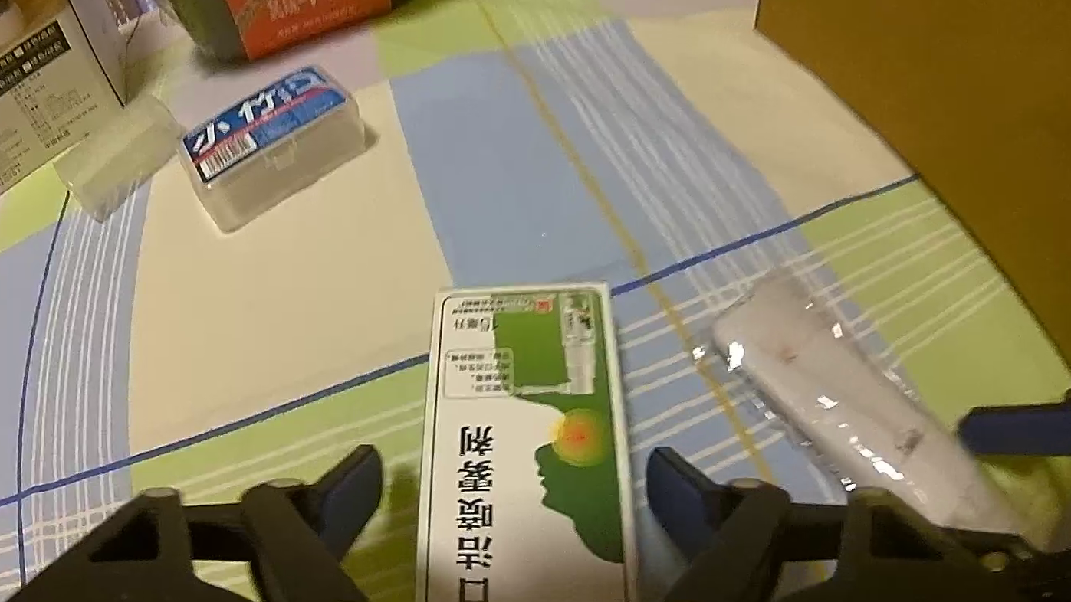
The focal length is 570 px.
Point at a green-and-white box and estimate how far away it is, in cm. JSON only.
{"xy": [527, 449], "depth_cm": 14.7}
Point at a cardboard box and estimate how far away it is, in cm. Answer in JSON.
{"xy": [949, 57], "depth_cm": 18.2}
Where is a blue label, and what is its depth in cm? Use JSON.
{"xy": [269, 135], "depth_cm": 22.7}
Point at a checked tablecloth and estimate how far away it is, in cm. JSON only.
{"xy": [257, 302], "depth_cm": 21.6}
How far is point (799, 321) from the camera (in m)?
0.180
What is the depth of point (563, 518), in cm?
13.6
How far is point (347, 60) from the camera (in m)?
0.306
